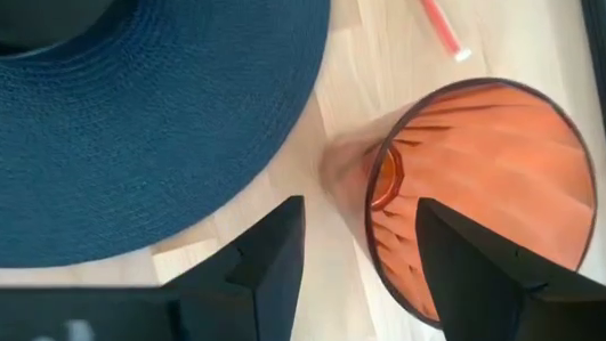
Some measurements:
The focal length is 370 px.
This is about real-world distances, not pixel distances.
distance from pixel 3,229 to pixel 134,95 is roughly 12.4 cm
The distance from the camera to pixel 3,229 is 26.0 cm.
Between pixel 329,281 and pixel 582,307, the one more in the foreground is pixel 582,307.
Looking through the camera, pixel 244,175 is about 27.6 cm away.
